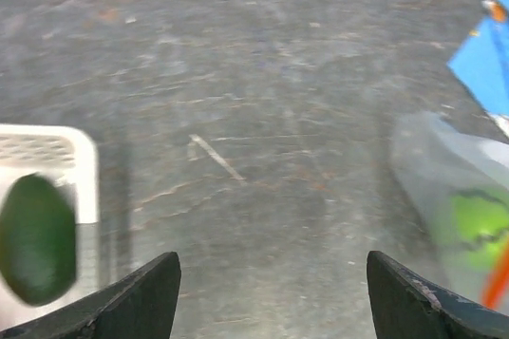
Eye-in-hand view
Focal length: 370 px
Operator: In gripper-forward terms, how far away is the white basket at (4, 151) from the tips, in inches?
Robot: 5.0 inches ahead.
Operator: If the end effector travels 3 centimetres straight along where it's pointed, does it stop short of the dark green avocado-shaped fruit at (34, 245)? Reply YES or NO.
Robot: YES
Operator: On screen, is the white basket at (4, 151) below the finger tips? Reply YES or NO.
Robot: NO.
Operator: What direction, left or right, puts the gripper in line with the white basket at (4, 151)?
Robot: Left, judging by the image.
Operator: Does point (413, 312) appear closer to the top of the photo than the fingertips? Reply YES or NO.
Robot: NO.
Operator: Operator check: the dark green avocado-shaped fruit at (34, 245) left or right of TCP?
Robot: It's left for the dark green avocado-shaped fruit at (34, 245).
